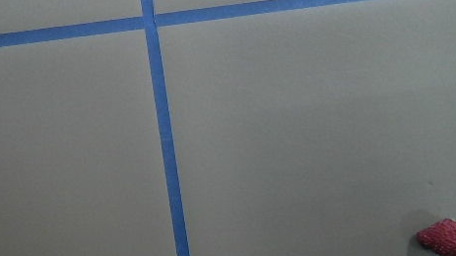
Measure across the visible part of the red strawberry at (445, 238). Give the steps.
Actual size ≈ 2.8 cm
Endpoints: (437, 253), (455, 221)
Apparent size = √((455 - 437)² + (253 - 221)²) = 37 px
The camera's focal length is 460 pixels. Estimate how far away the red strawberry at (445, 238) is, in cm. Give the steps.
Depth = focal length × actual size / apparent size = 460 × 2.8 / 37 = 34.8 cm
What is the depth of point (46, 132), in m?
0.354
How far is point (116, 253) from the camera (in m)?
0.357
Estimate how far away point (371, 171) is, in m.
0.367
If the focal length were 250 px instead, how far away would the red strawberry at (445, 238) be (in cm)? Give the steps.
Depth = focal length × actual size / apparent size = 250 × 2.8 / 37 = 18.9 cm
